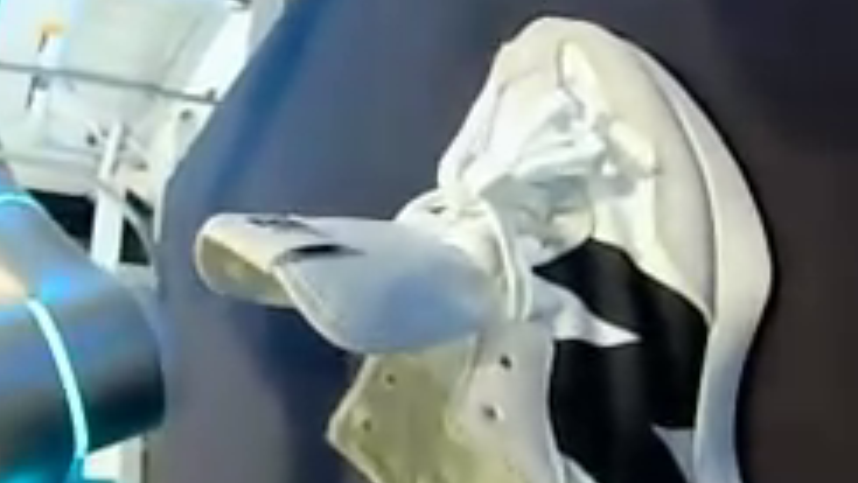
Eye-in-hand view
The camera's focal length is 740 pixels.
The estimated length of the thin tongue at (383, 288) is 8.3 cm.
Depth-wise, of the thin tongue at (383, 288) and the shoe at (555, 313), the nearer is the thin tongue.
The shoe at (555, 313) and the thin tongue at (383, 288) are 5.8 cm apart.
